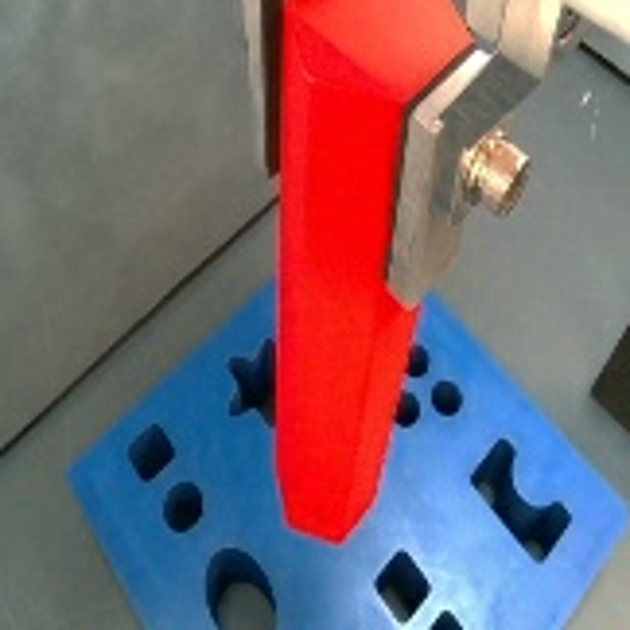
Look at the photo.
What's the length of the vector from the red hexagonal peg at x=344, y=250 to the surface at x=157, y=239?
32 cm
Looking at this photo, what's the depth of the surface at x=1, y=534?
38 cm
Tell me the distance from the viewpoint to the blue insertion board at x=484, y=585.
32 cm
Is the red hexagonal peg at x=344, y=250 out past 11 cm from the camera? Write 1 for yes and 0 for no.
1
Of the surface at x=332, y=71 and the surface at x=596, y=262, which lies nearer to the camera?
The surface at x=332, y=71
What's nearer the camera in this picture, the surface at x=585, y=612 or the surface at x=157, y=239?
The surface at x=585, y=612
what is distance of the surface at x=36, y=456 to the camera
40 cm
